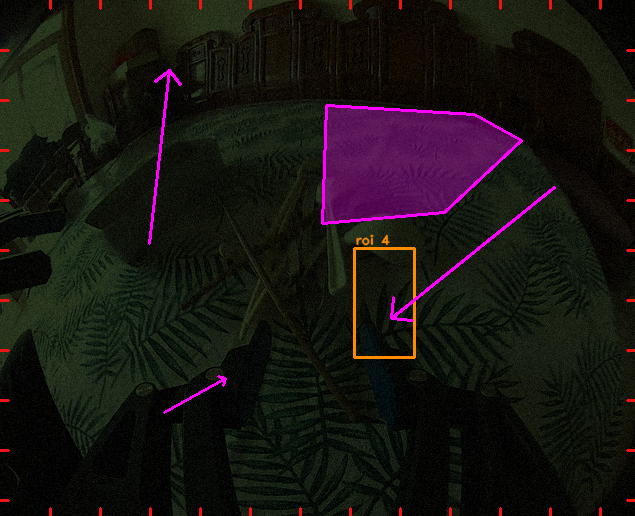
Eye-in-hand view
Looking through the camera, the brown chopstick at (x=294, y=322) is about fifteen centimetres away.
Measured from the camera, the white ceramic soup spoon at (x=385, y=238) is eighteen centimetres away.
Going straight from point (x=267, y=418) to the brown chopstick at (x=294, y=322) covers six centimetres.
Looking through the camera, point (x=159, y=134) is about sixty-eight centimetres away.
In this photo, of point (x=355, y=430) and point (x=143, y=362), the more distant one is point (x=143, y=362).
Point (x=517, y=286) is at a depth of sixteen centimetres.
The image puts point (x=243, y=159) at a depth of thirty-five centimetres.
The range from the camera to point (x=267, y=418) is twelve centimetres.
